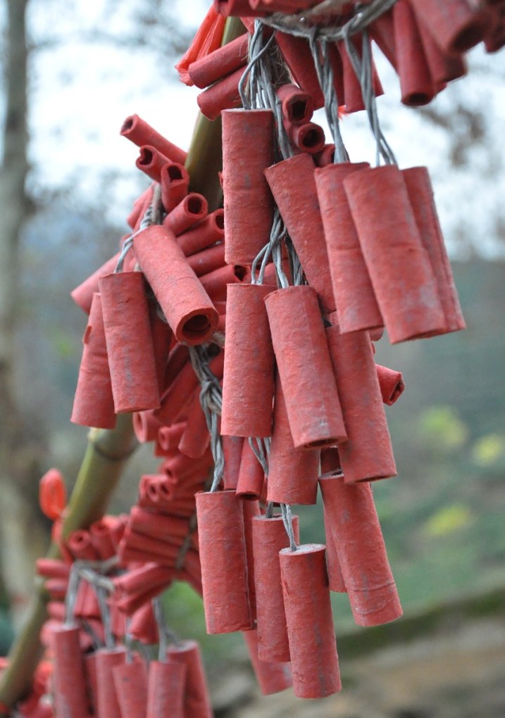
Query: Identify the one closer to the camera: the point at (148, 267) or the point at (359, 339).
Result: the point at (359, 339)
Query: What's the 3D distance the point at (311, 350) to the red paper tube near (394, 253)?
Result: 3.8 cm
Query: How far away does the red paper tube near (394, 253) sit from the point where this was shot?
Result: 28.3 cm
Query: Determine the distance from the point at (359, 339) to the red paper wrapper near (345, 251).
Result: 2.9 cm
